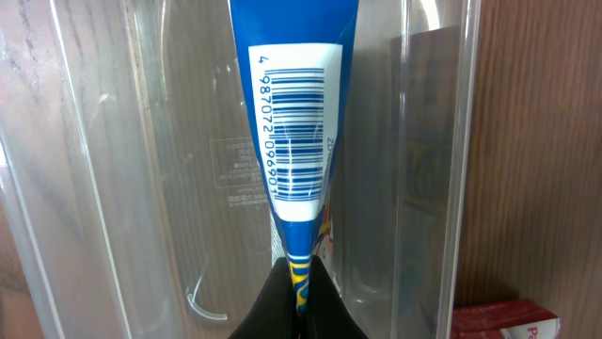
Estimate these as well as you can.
the point at (x=276, y=28) further than 3 cm from cam
Answer:
yes
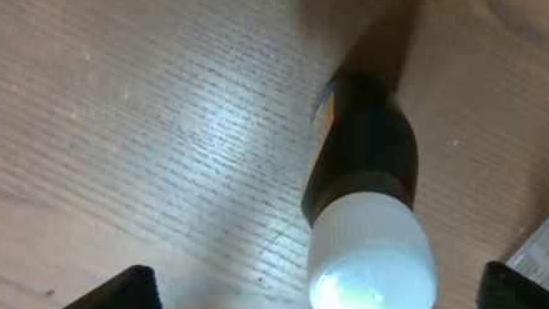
the point at (x=542, y=168) further than 30 cm from cam
Answer:
no
